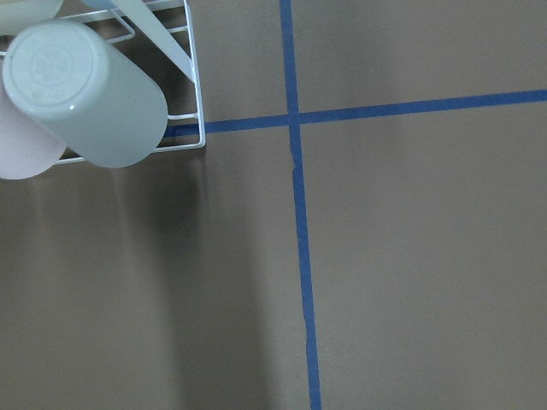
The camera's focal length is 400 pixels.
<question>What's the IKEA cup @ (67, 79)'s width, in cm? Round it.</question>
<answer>~6 centimeters</answer>
